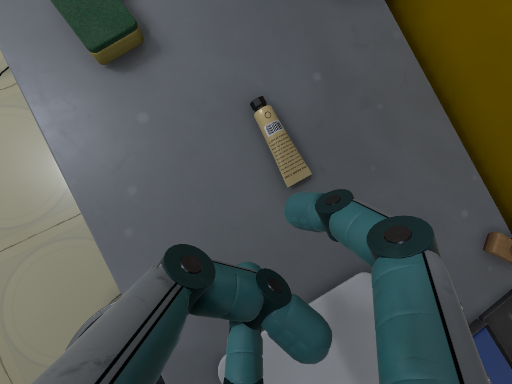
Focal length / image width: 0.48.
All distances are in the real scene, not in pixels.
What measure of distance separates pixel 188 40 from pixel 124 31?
76 millimetres

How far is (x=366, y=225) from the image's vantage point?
8.7cm

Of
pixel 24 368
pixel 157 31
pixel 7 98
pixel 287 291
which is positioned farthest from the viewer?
pixel 7 98

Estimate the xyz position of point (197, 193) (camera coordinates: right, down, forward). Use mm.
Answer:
(-73, 2, 319)

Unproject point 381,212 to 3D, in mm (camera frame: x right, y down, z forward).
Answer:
(44, 7, 90)

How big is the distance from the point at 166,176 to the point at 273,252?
163 mm

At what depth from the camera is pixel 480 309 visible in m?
0.35

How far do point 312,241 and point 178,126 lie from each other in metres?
0.23

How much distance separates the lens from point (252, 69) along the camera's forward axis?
34.3cm

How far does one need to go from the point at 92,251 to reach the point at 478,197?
1.20 metres

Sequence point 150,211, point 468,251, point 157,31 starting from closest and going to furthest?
point 150,211 → point 157,31 → point 468,251

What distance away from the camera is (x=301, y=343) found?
0.302 feet

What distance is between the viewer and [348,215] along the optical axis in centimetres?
9.6

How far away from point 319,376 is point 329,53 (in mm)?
414

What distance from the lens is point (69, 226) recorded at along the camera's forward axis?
3.383 feet

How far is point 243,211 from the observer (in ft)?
1.06

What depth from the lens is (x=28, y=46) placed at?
1.019 ft

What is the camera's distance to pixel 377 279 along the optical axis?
0.07m

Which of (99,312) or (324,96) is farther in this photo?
(99,312)

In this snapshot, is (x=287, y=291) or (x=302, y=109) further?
(x=302, y=109)

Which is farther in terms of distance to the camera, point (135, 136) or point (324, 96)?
point (324, 96)

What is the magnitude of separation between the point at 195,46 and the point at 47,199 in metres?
1.05

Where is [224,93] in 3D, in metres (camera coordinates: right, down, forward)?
(-0.041, -0.129, 0.336)
